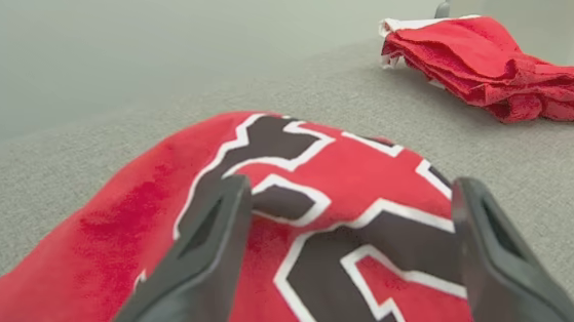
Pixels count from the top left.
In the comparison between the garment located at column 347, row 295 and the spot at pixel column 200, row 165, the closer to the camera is the garment located at column 347, row 295.
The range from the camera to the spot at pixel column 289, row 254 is 113 mm.
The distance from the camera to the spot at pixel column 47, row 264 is 157 mm.
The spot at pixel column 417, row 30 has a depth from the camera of 437 mm.
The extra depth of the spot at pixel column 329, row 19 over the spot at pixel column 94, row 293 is 724 mm.
